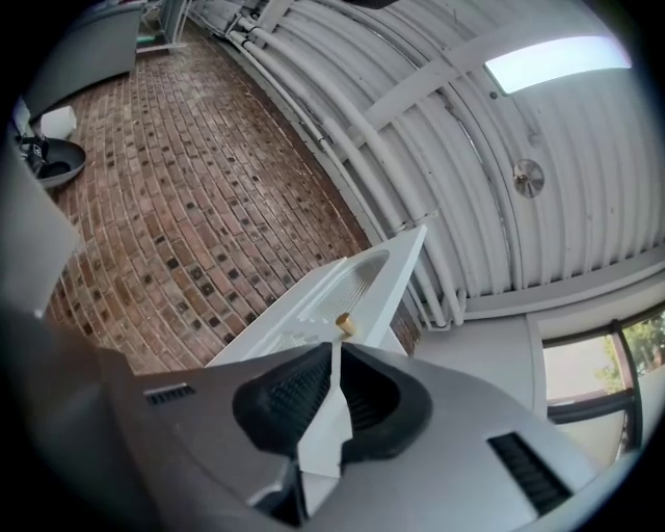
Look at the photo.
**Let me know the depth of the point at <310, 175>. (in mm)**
About 1003 mm.

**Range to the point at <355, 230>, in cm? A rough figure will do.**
It's about 118 cm away.

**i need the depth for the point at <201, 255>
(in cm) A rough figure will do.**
52 cm or so.

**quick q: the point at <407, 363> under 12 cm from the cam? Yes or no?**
Yes.

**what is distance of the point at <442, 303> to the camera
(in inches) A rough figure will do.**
It's 54 in away.

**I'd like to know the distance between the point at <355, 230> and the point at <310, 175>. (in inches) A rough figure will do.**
Just about 21 in.

